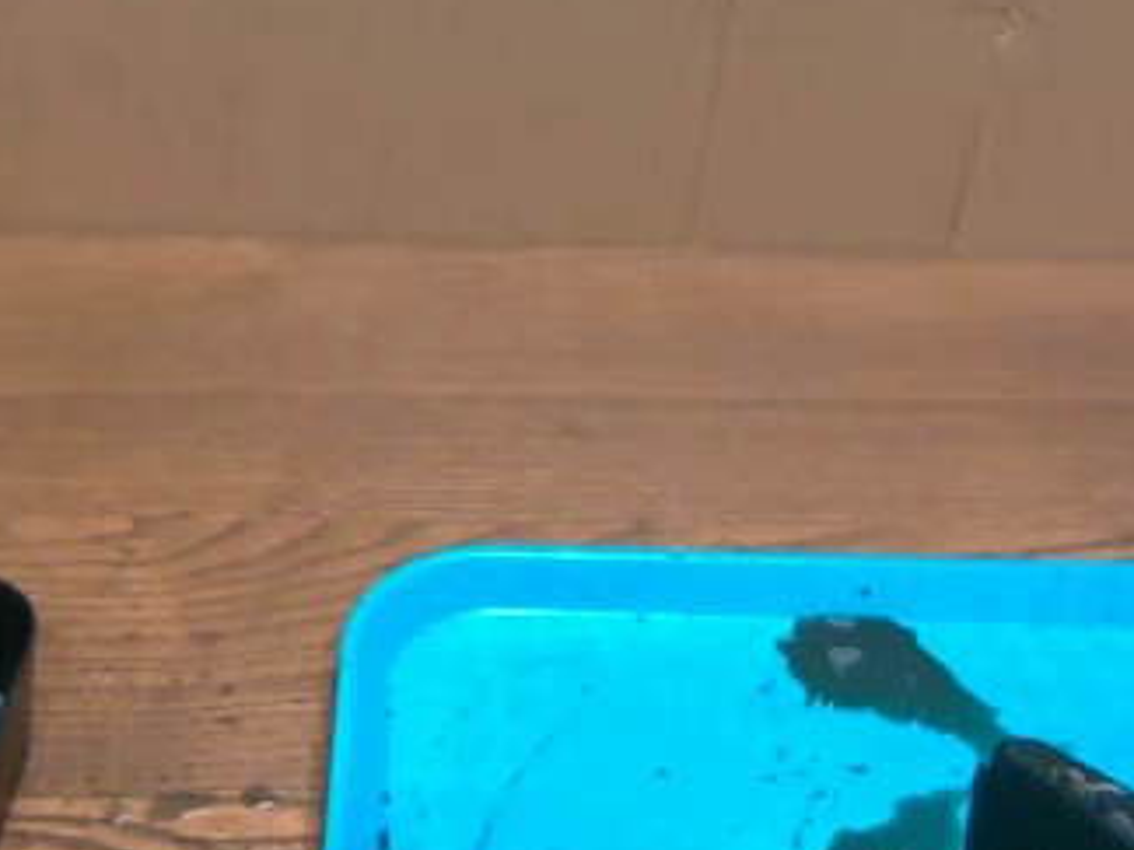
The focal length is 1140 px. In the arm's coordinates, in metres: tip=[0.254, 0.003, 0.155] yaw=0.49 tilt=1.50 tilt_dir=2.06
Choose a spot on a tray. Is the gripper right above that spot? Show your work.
Tray: pixel (617, 820)
Going straight down, the gripper lands: below the picture
Error right in the picture ≈ 0.059 m
Error up in the picture ≈ 0.130 m
Picture right, in the arm's axes = (cos(yaw), sin(yaw)) = (cos(0.49), sin(0.49)) = (0.882, 0.471)
Picture up, in the arm's axes = (-sin(yaw), cos(yaw)) = (-0.471, 0.882)
Move = error right × picture right + error up × picture up = 0.059 × (0.882, 0.471) + 0.130 × (-0.471, 0.882) = (-0.009, 0.142) m
Goal = tip + move = (0.254, 0.003) + (-0.009, 0.142) = (0.245, 0.145) m
Distance to move = √((-0.009)² + 0.142²) = 0.142 m
Lined up (within 0.02 m)? 0.142 ≥ 0.02, so no
